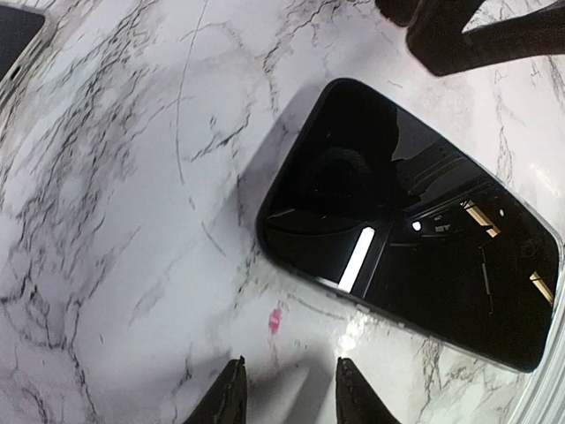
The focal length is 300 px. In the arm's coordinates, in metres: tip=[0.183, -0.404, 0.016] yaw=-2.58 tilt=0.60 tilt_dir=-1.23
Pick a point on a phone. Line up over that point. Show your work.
Phone: pixel (406, 239)
Spot straight below the gripper: (288, 367)
Error right in the picture ≈ 0.034 m
Error up in the picture ≈ 0.044 m
Picture right, in the arm's axes = (cos(yaw), sin(yaw)) = (cos(-2.58), sin(-2.58)) = (-0.846, -0.533)
Picture up, in the arm's axes = (-sin(yaw), cos(yaw)) = (0.533, -0.846)
Move = error right × picture right + error up × picture up = 0.034 × (-0.846, -0.533) + 0.044 × (0.533, -0.846) = (-0.005, -0.055) m
Target = tip + move = (0.183, -0.404) + (-0.005, -0.055) = (0.178, -0.459) m
Length of the move = √((-0.005)² + (-0.055)²) = 0.055 m
Lined up before moving (within 0.02 m)? 0.055 ≥ 0.02, so no
